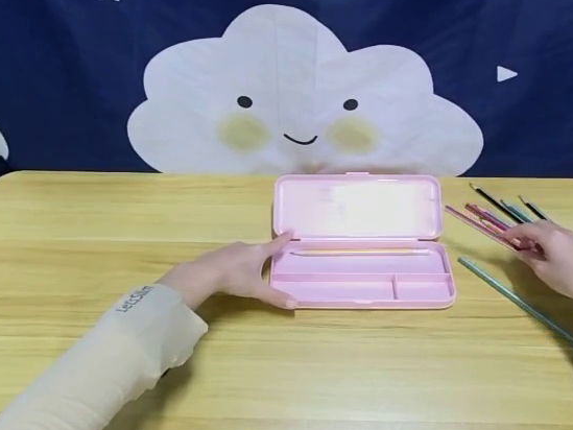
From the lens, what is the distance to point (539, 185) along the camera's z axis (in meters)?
0.641

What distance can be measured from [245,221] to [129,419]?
27.3 cm

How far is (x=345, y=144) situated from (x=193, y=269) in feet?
0.941

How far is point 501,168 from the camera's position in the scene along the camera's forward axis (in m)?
0.648

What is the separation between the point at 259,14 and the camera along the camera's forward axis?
49.9cm

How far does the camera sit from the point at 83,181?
0.690m

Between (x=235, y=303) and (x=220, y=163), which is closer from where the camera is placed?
(x=235, y=303)

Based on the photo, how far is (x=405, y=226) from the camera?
1.874 feet

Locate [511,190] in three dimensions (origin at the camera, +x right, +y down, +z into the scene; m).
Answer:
(0.300, -0.036, 0.636)

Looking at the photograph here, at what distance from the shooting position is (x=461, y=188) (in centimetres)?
64.0

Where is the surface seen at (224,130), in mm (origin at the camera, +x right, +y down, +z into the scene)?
(-79, -120, 628)

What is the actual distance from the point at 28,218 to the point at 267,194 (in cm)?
30.0

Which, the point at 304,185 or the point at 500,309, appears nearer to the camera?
the point at 500,309

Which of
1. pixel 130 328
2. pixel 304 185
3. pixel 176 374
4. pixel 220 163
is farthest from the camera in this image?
pixel 220 163

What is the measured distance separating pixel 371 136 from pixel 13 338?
47.6 centimetres

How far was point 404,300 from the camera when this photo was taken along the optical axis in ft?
1.711

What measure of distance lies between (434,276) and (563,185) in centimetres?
25.7

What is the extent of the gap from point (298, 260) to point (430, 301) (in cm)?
15.5

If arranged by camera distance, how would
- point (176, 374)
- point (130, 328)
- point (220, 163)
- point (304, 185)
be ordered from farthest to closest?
point (220, 163) → point (304, 185) → point (176, 374) → point (130, 328)

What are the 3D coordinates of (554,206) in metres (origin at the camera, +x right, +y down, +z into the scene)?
(0.346, -0.012, 0.611)

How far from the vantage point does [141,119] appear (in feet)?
2.052

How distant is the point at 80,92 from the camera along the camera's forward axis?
23.48 inches
